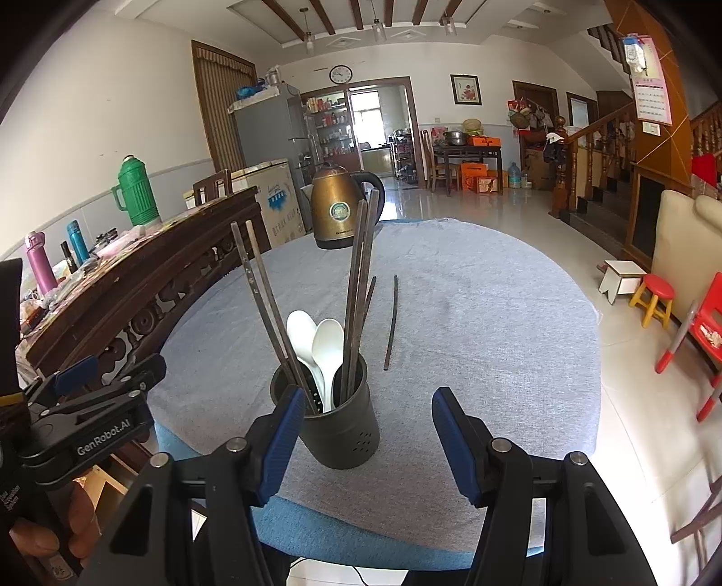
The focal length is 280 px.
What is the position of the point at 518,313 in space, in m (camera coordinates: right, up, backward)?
(0.237, 0.007, -0.385)

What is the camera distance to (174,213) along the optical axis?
160.3 centimetres

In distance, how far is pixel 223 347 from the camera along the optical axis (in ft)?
1.44

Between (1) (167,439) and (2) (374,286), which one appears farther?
(2) (374,286)

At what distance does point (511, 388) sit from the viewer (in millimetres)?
282

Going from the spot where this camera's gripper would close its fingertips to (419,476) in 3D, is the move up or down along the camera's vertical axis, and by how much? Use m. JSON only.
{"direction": "down", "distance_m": 0.110}

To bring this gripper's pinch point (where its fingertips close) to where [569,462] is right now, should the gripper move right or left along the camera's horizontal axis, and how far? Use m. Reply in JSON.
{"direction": "right", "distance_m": 0.061}

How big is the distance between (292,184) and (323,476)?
2782 mm

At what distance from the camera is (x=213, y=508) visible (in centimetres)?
4.8

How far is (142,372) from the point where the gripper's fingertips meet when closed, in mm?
141

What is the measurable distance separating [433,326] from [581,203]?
313.2 centimetres

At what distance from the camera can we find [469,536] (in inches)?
6.50

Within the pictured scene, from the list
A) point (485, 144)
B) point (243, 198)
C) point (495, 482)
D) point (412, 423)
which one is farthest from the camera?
point (485, 144)

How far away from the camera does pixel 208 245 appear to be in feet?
2.29

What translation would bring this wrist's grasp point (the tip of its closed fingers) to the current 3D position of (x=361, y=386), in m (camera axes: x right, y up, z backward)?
(-0.004, -0.013, -0.068)

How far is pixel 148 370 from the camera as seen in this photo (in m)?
0.14

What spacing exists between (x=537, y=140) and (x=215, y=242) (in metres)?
5.23

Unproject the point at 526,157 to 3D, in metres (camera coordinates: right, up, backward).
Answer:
(2.783, 2.780, -3.625)

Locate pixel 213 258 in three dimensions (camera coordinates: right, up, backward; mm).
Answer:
(-453, 179, -723)

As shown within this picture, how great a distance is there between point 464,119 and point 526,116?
1.18 m

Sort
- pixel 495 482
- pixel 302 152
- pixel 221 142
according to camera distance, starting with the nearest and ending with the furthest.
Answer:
pixel 495 482 → pixel 221 142 → pixel 302 152

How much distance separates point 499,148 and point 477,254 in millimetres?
3847

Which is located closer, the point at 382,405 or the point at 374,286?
the point at 382,405

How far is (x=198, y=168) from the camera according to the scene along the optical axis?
1.83m

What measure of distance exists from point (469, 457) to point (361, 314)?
15.4 cm

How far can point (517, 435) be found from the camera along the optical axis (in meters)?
0.23

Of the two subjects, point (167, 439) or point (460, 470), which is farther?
point (167, 439)
